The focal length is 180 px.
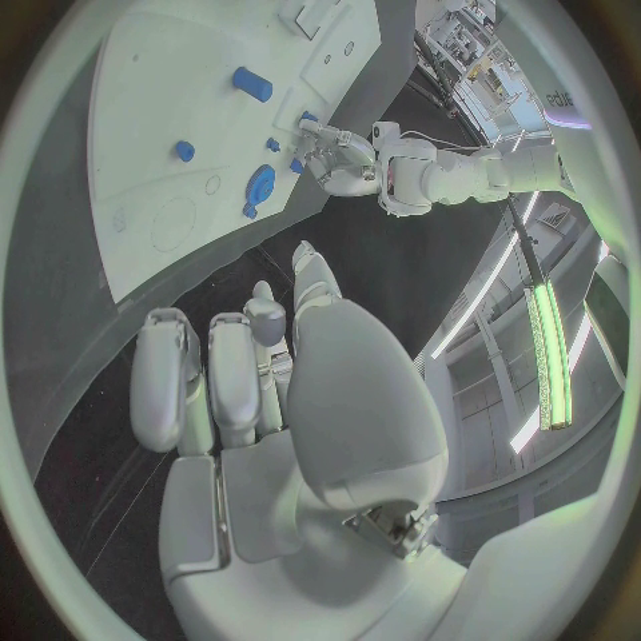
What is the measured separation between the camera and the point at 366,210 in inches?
37.65

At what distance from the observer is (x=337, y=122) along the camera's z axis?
31.4 centimetres

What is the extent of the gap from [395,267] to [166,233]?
1.127 meters

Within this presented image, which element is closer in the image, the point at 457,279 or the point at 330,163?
the point at 330,163

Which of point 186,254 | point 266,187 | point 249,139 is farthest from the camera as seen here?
point 266,187

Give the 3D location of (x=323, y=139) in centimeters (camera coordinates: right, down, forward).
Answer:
(1.4, -21.8, 21.8)

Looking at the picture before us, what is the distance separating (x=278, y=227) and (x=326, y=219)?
593 mm

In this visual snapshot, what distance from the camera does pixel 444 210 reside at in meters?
0.883

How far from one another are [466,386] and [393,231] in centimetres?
235.6

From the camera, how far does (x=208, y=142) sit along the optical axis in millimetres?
122

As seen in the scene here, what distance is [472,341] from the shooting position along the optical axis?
1.970 metres

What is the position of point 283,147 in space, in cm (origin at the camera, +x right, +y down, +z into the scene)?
(-5.1, -23.3, 24.6)

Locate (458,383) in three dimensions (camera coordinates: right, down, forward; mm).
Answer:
(2153, 757, 2110)

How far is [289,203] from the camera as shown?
43.2cm

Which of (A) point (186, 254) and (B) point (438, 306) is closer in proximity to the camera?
(A) point (186, 254)

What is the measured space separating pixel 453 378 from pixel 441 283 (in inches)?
75.57

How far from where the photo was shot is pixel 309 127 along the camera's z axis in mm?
212

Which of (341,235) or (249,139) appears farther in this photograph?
(341,235)

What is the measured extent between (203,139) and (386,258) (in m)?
1.077

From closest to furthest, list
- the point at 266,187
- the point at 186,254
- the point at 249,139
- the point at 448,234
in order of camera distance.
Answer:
1. the point at 249,139
2. the point at 186,254
3. the point at 266,187
4. the point at 448,234

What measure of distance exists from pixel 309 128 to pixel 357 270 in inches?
35.52

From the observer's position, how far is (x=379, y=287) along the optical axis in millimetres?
1085

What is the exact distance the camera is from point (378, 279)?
3.521ft
